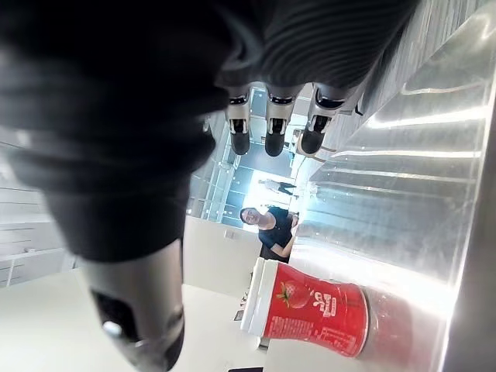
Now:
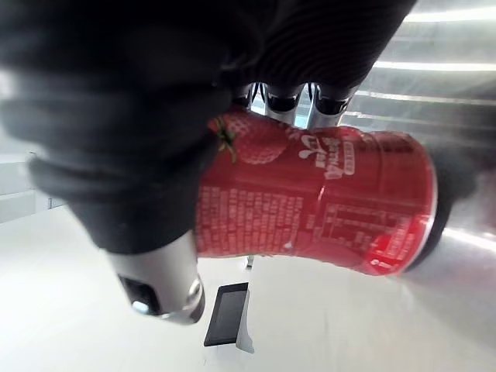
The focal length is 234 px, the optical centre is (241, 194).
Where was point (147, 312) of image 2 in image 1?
on the gripper
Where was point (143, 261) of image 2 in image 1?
on the gripper
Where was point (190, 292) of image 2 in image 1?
on the gripper
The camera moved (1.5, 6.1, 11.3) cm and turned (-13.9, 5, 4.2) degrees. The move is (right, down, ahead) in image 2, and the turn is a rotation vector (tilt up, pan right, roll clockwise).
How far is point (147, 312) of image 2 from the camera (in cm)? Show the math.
In image 1: it moves with the camera, so can't triangulate
Estimated depth: about 7.5 cm
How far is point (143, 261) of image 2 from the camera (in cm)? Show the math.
In image 1: it moves with the camera, so can't triangulate
Estimated depth: about 6.5 cm
